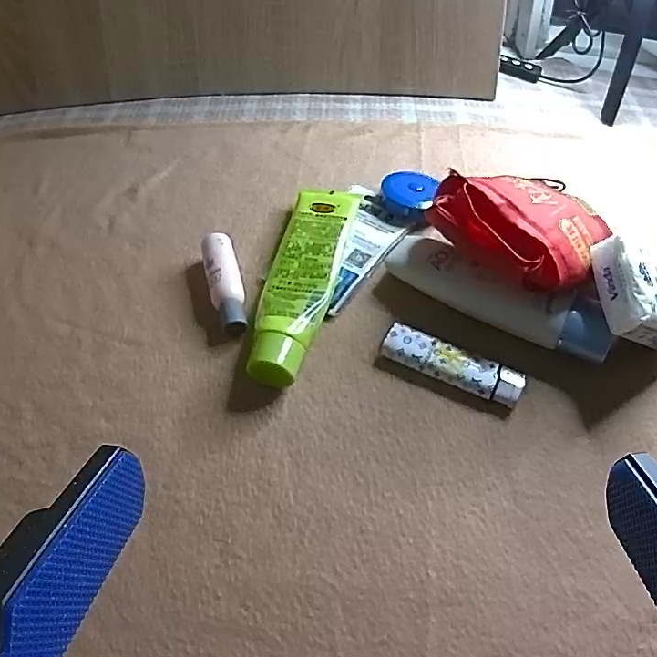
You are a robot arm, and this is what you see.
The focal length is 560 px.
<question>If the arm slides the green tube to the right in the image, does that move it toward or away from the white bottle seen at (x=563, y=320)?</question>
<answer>Toward</answer>
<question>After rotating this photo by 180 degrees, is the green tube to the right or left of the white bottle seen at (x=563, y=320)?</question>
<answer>Right</answer>
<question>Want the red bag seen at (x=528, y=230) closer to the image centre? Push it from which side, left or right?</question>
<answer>Right</answer>
